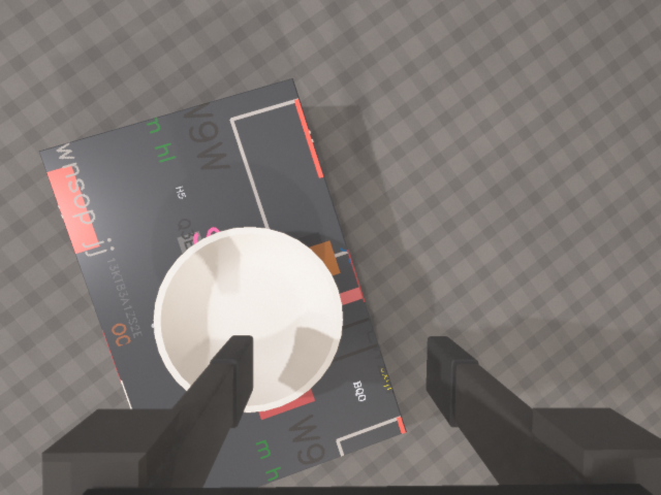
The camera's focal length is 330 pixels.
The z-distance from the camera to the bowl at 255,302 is 17.0 centimetres.
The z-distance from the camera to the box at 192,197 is 17.1 centimetres.
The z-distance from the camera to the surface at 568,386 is 22.9 centimetres.
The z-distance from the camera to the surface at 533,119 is 22.4 centimetres.
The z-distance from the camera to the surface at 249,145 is 17.3 centimetres.
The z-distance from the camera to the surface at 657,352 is 23.4 centimetres.
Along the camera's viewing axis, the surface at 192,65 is 20.7 centimetres out.
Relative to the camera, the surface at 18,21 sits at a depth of 19.9 centimetres.
